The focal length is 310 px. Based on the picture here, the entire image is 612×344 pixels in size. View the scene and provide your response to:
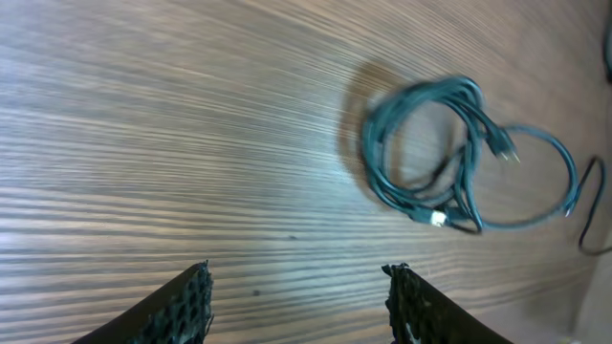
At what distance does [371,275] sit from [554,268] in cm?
46.7

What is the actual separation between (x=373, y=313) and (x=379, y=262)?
0.188 ft

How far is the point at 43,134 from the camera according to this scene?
0.144 metres

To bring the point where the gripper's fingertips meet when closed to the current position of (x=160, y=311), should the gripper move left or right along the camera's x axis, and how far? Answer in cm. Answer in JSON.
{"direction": "left", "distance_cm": 3.0}

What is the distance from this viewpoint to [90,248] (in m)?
0.165

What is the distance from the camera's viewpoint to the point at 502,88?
0.332m

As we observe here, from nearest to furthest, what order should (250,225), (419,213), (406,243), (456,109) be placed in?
(250,225) < (456,109) < (419,213) < (406,243)

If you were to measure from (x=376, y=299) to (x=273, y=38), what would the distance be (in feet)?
0.825

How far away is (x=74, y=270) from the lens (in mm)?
163

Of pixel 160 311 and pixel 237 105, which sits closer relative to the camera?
pixel 160 311

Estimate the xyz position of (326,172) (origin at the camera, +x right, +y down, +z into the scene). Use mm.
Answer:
(15, 0, 235)

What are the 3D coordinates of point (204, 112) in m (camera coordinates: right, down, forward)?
(-0.059, -0.035, 0.179)

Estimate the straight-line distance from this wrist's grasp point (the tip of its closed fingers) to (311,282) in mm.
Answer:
168

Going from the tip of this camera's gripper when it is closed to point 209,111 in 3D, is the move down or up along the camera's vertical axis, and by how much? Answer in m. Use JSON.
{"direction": "up", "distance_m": 0.070}

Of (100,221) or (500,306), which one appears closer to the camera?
(100,221)

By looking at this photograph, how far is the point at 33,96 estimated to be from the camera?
13.9 centimetres

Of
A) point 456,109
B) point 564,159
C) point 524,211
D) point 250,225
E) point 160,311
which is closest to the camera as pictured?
point 160,311

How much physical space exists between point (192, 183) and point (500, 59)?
1.064 feet

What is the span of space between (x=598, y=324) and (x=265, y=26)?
0.913m

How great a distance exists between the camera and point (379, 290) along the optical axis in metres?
0.302

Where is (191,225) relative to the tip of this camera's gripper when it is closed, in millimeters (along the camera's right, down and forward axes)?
(-70, -1, 95)

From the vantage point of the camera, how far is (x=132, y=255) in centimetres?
17.7

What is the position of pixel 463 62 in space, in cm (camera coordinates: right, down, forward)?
(14.7, -10.4, 28.9)

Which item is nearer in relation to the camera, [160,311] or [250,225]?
[160,311]

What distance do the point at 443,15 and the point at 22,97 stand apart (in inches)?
11.42

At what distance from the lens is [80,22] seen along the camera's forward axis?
0.464 feet

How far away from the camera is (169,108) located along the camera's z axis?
0.169m
